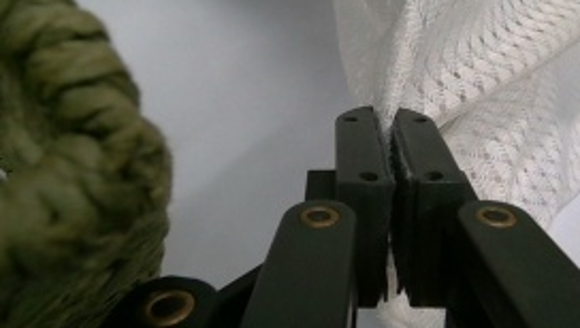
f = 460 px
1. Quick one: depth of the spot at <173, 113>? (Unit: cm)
16.8
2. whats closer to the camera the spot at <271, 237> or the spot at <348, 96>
spot at <271, 237>
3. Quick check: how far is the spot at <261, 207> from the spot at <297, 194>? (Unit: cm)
1.4
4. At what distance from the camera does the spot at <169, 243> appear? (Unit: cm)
15.1
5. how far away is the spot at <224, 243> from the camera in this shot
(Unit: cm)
15.4
